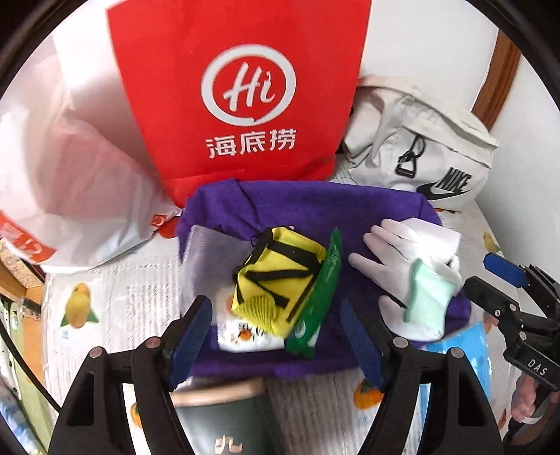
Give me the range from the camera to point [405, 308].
approx. 18 centimeters

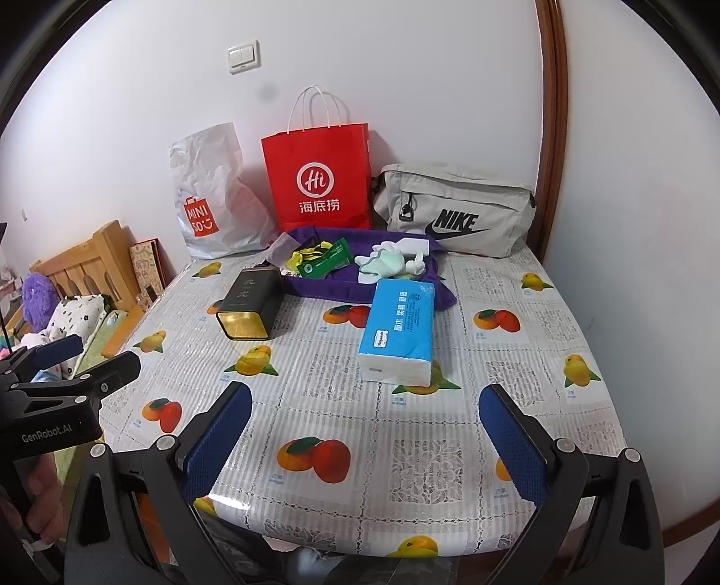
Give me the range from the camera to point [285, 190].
approx. 59 centimeters

